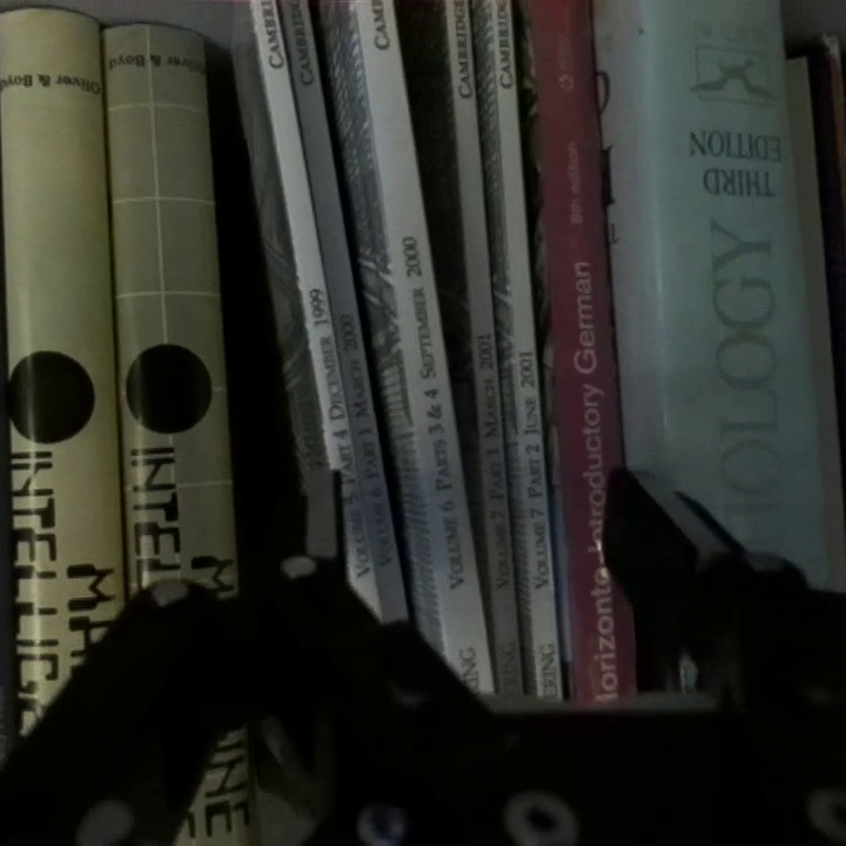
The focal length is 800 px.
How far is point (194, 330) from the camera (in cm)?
21.5
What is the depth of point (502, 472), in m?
0.18
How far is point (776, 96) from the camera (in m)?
0.18
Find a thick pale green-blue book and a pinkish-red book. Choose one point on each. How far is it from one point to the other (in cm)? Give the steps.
Thick pale green-blue book: at (744, 281), depth ~ 17.8 cm
Pinkish-red book: at (584, 401), depth ~ 18.3 cm
Difference across the image ~ 4.3 cm
Depth difference = 18.3 - 17.8 = 0.5 cm
Straight-line distance = sqrt(difference across the image**2 + depth difference**2) = sqrt(4.3**2 + 0.5**2) = 4.3 cm
